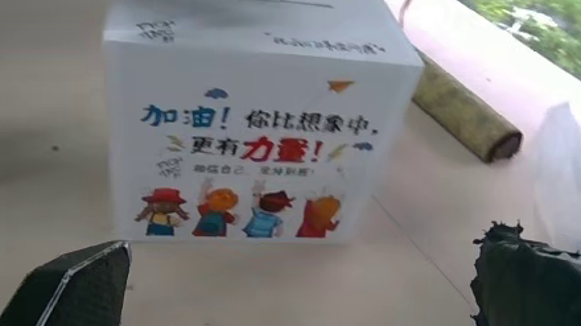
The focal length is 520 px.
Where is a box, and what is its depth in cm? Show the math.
Pixel: (259, 115)
Opposite edges: (107, 102), (408, 102)
Span in pixels = 408 - 107 = 301 px
True span ≈ 17.5 cm
Distance from the camera = focal length · true span / span in pixels = 520 · 17.5 / 301 = 30.2 cm
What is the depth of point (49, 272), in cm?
7.7
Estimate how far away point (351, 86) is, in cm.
29.4
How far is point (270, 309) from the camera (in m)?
0.332
